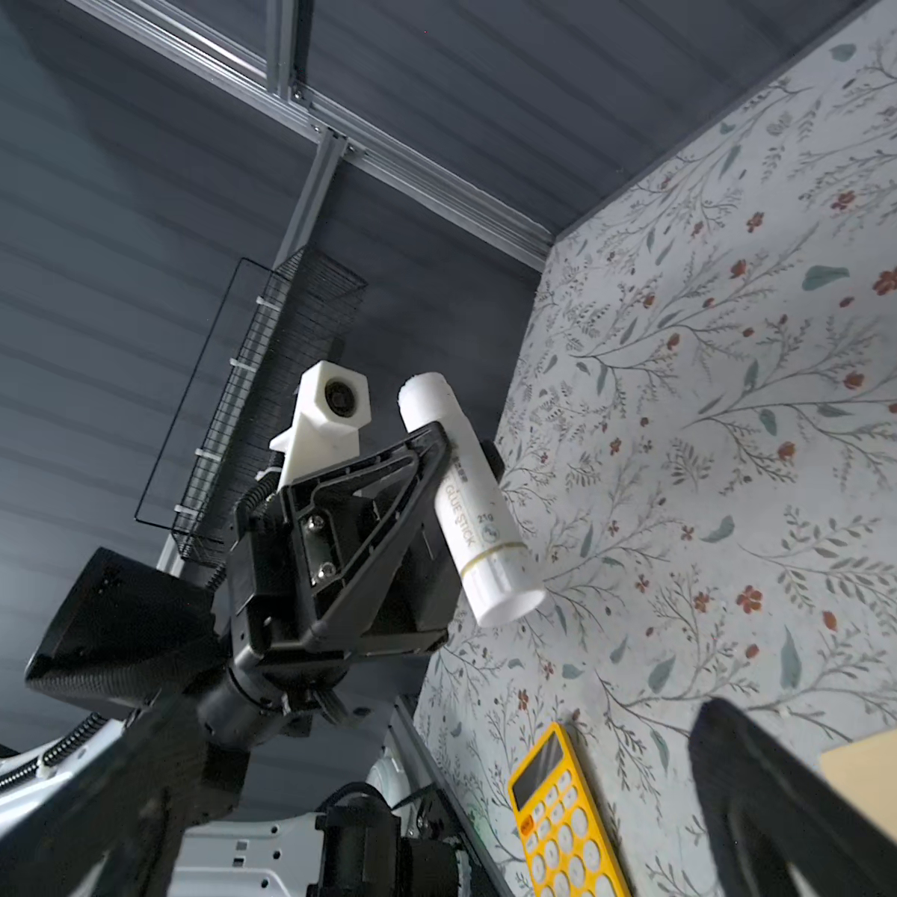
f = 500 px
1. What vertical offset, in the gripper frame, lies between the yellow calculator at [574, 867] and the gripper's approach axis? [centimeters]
Down 32.7 centimeters
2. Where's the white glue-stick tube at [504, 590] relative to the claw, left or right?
Right
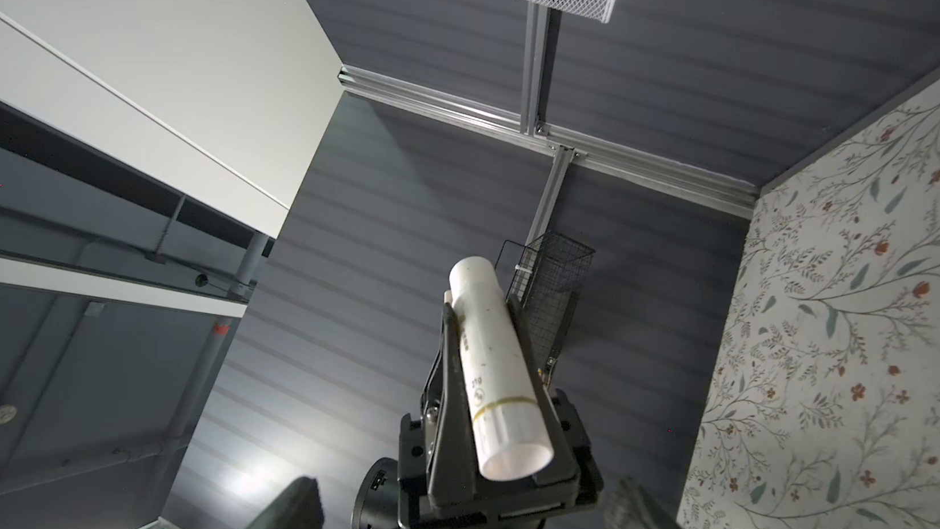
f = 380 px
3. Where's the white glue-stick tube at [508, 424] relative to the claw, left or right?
Right
